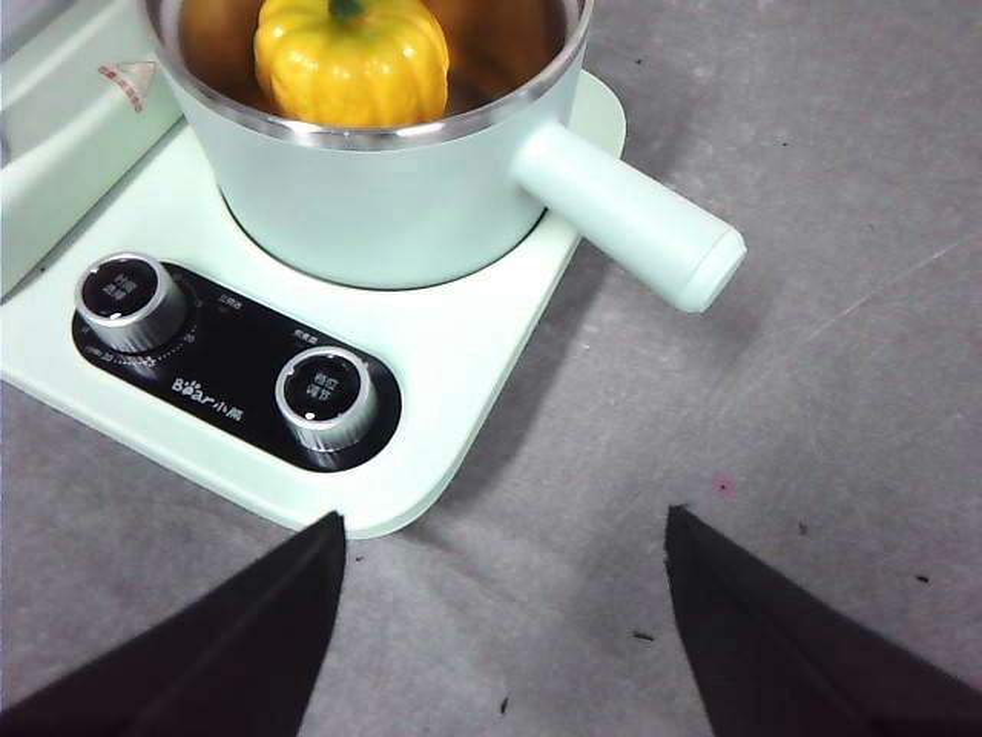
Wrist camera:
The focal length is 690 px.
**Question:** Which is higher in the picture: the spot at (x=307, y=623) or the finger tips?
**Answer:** The finger tips

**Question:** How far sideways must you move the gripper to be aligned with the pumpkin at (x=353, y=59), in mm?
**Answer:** 60 mm left

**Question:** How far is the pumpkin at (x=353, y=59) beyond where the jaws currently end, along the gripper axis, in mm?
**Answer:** About 197 mm

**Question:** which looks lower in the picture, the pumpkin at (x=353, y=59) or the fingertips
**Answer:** The fingertips

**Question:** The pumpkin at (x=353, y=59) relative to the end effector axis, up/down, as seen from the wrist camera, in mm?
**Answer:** 86 mm up

